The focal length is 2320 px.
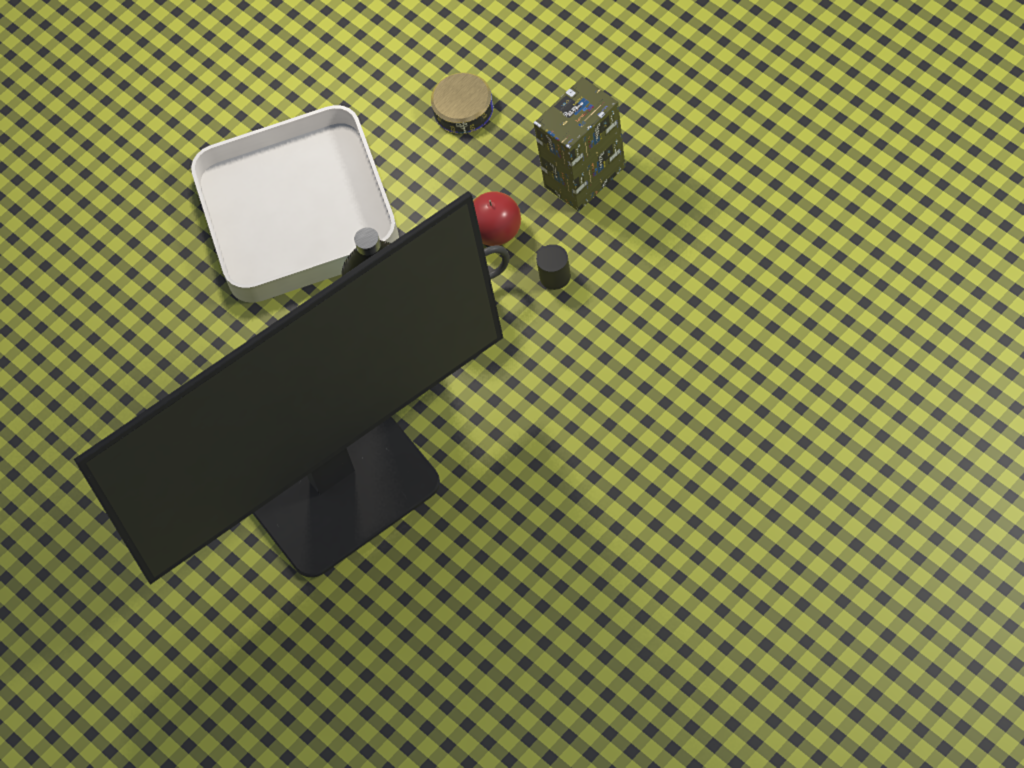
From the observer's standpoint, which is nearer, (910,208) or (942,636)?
(942,636)

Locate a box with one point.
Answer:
(580,143)

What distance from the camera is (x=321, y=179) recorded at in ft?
10.553

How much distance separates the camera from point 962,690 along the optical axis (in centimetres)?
277.0

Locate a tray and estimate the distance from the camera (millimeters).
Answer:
(291,201), 3204 millimeters

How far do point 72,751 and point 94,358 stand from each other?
1.824 feet

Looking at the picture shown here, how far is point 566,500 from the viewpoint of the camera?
2.945m

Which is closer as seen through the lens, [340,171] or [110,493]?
[110,493]

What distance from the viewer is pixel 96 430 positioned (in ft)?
10.062

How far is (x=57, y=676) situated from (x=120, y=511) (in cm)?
33.4

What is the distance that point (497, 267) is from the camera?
10.123 feet

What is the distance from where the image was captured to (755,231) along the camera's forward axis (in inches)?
122.27

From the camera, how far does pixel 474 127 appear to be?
10.564 feet

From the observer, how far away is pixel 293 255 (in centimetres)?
316.2

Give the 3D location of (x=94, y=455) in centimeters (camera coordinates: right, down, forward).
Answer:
(-46.2, 7.9, 256.3)

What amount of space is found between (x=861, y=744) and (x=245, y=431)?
2.688 feet

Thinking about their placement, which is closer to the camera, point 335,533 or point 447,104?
point 335,533

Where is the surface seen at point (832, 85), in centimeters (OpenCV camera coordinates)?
(44.4, -41.3, 320.5)

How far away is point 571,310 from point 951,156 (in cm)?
55.8
